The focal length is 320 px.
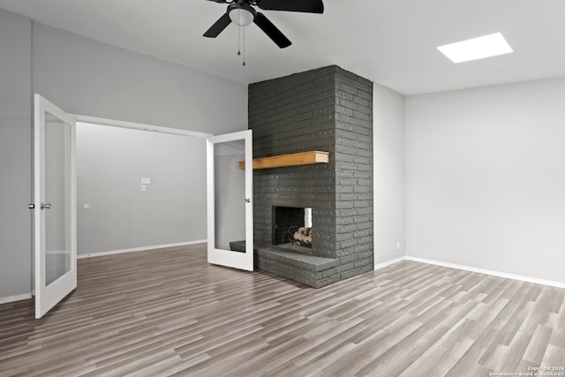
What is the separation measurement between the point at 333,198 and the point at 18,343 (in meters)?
3.35

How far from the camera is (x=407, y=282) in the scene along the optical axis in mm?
4109

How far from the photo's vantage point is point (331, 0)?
8.85ft

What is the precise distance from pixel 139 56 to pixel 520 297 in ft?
17.6

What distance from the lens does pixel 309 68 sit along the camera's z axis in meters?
4.32

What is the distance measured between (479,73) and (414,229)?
8.37 ft

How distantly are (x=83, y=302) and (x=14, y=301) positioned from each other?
64 centimetres

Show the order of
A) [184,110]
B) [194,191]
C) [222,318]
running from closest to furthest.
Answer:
[222,318]
[184,110]
[194,191]

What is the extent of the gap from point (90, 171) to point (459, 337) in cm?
624

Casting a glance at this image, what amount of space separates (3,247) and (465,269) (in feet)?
19.0

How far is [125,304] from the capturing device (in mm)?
3295

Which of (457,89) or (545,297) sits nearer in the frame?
(545,297)

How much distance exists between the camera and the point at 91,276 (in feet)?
14.3

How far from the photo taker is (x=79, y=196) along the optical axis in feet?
19.0

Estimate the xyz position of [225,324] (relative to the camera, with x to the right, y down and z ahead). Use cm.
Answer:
(-50, 120, 279)

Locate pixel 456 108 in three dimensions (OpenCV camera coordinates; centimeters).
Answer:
(272, -125, 494)

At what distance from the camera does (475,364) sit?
220 centimetres

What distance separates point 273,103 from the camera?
15.9 ft

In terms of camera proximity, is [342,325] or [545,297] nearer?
[342,325]

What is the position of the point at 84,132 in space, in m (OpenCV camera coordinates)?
(-3.67, -1.03, 5.88)

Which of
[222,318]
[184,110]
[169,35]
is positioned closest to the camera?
[222,318]

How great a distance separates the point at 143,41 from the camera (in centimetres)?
366

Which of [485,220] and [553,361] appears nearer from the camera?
[553,361]
